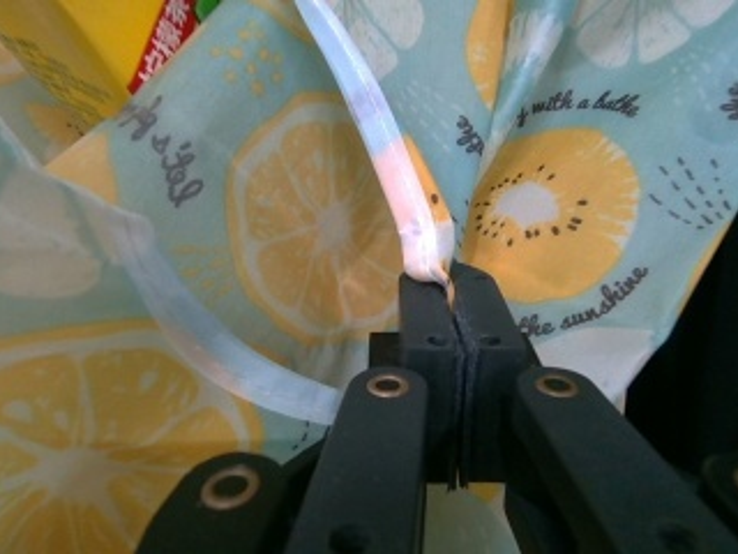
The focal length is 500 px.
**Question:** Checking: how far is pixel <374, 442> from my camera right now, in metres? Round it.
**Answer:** 0.06 metres.

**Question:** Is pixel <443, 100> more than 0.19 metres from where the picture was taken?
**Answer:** No.

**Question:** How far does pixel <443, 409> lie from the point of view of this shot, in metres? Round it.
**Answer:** 0.08 metres.

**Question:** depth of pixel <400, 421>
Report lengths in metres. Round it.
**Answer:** 0.07 metres.

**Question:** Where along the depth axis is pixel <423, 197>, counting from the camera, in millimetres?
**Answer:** 102 millimetres.

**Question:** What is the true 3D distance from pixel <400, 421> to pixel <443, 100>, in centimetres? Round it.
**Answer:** 10 centimetres.

